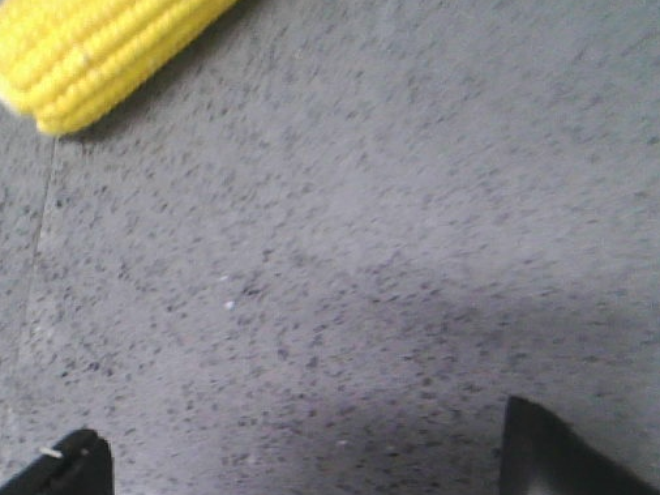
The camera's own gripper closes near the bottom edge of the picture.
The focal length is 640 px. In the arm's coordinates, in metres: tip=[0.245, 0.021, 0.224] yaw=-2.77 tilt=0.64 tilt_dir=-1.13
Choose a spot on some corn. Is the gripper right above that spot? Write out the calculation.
Corn: at (63, 59)
Going straight down, the gripper lands at: (329, 477)
Error right in the picture ≈ -0.086 m
Error up in the picture ≈ 0.140 m
Picture right, in the arm's axes = (cos(yaw), sin(yaw)) = (cos(-2.77), sin(-2.77)) = (-0.932, -0.363)
Picture up, in the arm's axes = (-sin(yaw), cos(yaw)) = (0.363, -0.932)
Move = error right · picture right + error up · picture up = -0.086 · (-0.932, -0.363) + 0.140 · (0.363, -0.932) = (0.131, -0.099) m
New position = tip + move = (0.245, 0.021) + (0.131, -0.099) = (0.376, -0.078) m
Length of the move = √(0.131² + (-0.099)²) = 0.164 m
Lined up (within 0.02 m)? 0.164 ≥ 0.02, so no
